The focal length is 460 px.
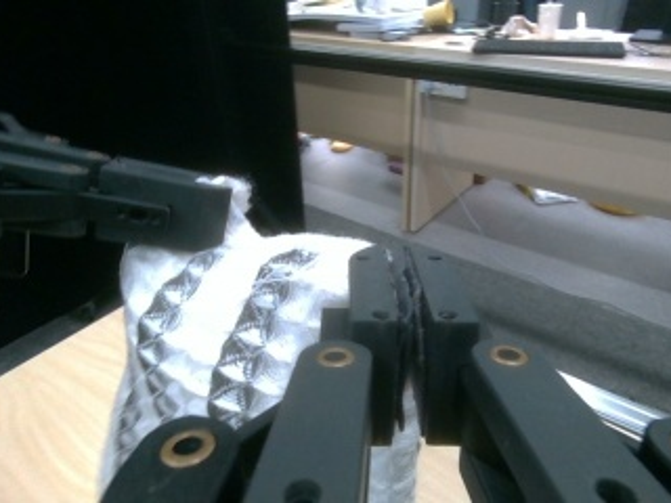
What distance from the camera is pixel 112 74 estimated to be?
1172 mm

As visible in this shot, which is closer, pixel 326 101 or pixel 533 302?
pixel 533 302

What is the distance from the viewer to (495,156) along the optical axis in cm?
153.0

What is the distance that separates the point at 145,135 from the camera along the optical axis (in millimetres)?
1292

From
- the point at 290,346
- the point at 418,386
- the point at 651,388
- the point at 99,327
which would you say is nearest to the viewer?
the point at 418,386

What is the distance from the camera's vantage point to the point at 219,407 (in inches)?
4.28

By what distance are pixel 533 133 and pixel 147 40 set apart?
1151 millimetres

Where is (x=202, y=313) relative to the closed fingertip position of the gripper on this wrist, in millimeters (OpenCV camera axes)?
(-50, 9, 18)

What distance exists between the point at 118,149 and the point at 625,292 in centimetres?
163.2

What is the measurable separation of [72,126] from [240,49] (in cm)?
52.1

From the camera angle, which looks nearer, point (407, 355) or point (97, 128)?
point (407, 355)

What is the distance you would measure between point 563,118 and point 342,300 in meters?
1.454

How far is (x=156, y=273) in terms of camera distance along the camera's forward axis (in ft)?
0.479

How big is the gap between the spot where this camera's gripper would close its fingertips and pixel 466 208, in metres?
1.992

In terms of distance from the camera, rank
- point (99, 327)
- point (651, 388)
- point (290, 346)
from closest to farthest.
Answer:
point (290, 346)
point (99, 327)
point (651, 388)

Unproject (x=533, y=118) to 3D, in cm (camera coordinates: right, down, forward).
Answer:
(61.8, -41.5, 139.4)

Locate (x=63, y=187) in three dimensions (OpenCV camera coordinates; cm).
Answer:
(-7.2, -1.7, 12.2)

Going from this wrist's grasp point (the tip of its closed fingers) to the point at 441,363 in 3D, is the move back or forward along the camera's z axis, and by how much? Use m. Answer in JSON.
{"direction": "back", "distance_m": 0.033}

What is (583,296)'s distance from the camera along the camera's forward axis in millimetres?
1481

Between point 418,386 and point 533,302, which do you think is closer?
point 418,386

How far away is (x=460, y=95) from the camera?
150.8cm

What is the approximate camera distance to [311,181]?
7.717ft

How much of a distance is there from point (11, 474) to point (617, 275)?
67.95 inches

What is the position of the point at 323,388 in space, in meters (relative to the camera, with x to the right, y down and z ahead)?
(-0.002, 0.019, 0.064)

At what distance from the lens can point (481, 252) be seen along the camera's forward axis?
1733 millimetres

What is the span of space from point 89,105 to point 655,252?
6.351 ft

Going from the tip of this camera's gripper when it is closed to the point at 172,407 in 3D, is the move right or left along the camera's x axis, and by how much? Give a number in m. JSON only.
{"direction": "left", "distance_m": 0.052}
